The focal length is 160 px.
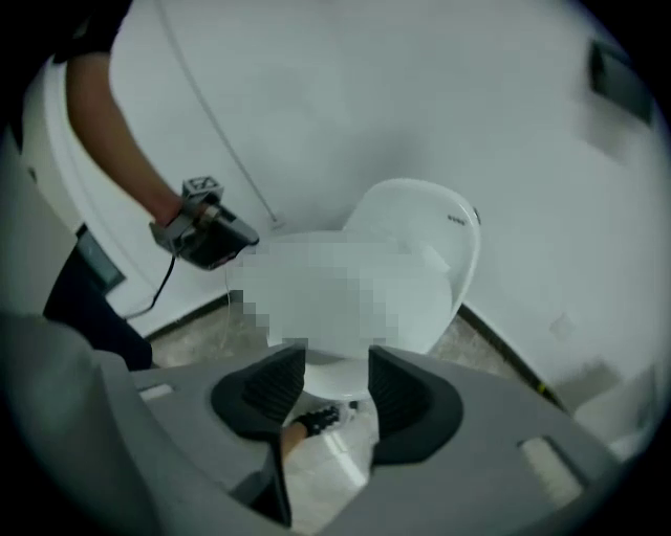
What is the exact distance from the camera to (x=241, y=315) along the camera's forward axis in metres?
0.888

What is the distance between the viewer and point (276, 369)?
0.226 ft

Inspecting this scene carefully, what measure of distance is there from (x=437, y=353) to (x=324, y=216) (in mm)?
1036

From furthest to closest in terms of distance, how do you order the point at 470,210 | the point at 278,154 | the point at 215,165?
the point at 278,154
the point at 215,165
the point at 470,210

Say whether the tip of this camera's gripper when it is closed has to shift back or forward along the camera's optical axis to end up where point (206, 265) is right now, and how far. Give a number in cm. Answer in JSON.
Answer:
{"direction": "forward", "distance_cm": 12.2}

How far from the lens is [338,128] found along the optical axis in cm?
74.6

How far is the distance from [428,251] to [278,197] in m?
0.794

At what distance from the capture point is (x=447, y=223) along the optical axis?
353mm

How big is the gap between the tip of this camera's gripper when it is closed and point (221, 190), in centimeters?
31.9

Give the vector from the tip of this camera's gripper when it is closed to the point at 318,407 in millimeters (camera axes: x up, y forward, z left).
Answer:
(-515, 407, 66)

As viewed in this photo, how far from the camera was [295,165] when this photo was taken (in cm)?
76.9

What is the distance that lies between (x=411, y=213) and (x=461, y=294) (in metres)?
0.260

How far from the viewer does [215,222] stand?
0.215 meters

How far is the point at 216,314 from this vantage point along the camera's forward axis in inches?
35.18

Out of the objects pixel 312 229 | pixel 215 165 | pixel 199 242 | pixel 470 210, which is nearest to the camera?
pixel 199 242

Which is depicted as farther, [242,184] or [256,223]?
[256,223]

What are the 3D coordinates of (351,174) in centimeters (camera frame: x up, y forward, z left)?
(62.4, 96.8, -10.4)

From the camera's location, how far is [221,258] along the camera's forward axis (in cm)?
24.2

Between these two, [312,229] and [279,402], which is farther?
[312,229]

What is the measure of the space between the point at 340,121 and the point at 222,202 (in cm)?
79.3

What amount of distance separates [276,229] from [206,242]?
73.5 cm

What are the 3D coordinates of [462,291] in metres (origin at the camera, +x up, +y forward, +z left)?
(-0.056, 0.309, -0.294)

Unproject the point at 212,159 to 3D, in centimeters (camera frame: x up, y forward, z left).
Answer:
(50.3, 54.0, 57.6)

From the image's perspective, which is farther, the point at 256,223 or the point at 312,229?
the point at 312,229

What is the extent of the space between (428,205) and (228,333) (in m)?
1.135

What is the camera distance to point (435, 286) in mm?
346

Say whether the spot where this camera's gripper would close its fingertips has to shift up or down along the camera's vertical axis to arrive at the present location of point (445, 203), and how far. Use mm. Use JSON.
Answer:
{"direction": "up", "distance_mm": 216}
